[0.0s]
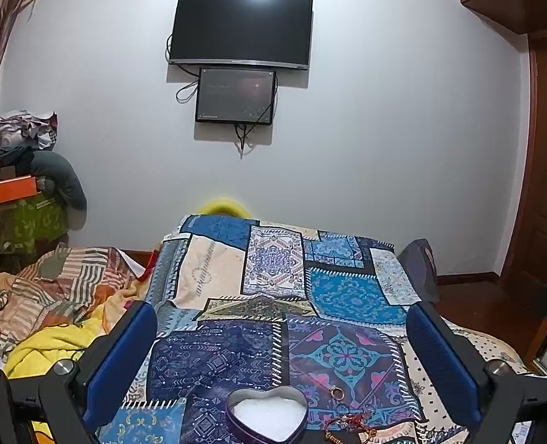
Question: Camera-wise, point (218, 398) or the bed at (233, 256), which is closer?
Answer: Point (218, 398)

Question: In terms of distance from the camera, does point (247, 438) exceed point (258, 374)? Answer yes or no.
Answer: No

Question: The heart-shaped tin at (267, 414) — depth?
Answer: Around 12.2 inches

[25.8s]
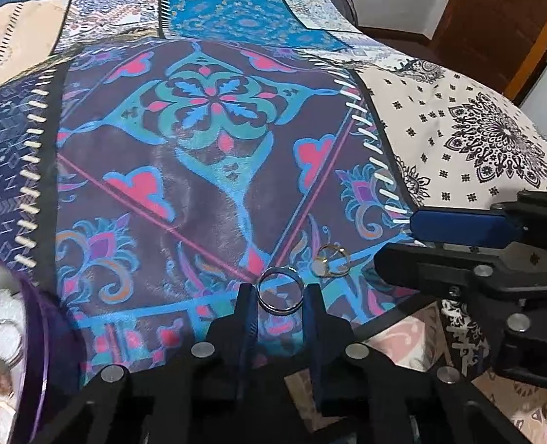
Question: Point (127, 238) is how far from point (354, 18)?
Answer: Around 59.7 inches

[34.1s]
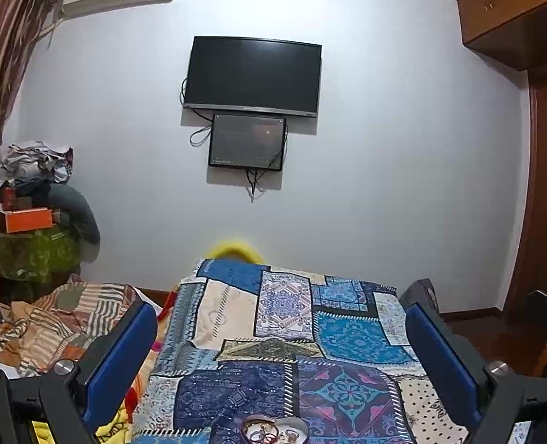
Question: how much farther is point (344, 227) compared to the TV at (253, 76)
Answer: Around 9.4 inches

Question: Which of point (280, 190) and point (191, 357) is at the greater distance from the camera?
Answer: Point (280, 190)

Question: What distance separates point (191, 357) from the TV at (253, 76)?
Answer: Around 55.6 inches

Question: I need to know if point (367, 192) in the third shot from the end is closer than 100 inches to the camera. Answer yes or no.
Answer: Yes

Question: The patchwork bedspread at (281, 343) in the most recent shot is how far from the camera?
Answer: Around 26.7 inches

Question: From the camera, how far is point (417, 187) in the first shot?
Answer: Around 66.6 inches

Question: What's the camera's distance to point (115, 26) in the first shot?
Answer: Around 50.5 inches

